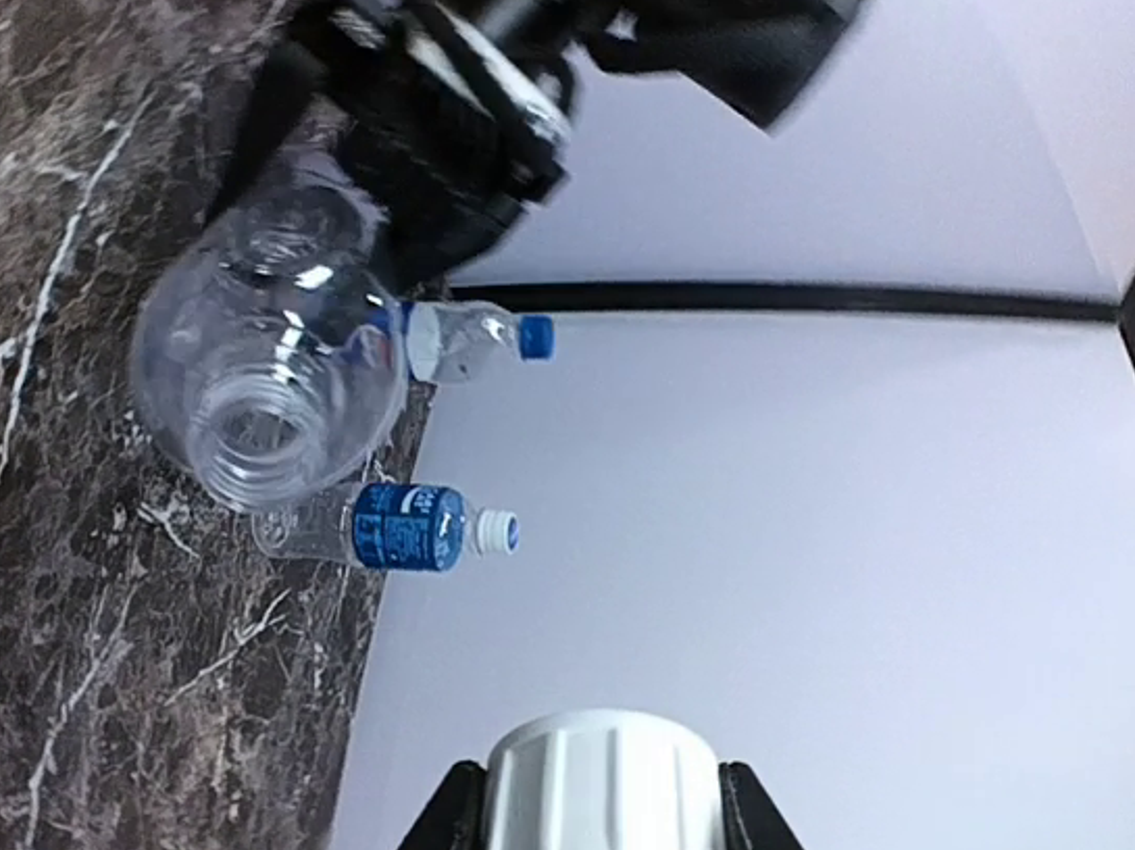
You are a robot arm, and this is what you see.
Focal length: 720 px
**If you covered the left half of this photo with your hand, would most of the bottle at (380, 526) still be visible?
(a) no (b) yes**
(a)

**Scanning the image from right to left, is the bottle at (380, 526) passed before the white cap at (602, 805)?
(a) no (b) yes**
(a)

